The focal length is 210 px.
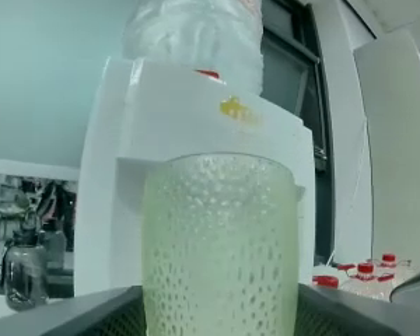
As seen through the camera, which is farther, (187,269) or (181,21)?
(181,21)

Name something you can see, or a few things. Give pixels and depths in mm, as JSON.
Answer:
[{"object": "cup", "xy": [220, 276], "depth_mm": 65}]

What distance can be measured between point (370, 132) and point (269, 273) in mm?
1392

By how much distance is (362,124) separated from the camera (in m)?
1.114

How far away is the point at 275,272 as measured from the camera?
0.226 ft

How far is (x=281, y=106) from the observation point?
1380mm

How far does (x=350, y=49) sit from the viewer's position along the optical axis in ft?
3.989

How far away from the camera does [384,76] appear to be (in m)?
1.009

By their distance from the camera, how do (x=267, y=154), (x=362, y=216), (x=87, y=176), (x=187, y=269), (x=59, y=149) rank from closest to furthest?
(x=187, y=269), (x=87, y=176), (x=267, y=154), (x=59, y=149), (x=362, y=216)

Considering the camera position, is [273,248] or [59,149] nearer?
[273,248]

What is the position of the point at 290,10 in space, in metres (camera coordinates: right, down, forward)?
(0.715, -1.441, 1.605)

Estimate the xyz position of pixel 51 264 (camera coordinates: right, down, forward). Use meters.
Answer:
(-0.623, 0.371, 0.666)

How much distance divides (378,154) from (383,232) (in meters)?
0.444

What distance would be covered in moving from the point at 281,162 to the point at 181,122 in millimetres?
134

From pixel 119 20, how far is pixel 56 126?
0.568 metres

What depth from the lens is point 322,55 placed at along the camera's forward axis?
1417mm

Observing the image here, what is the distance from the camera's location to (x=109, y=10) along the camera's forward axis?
2.649 feet

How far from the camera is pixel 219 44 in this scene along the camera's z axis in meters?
0.271
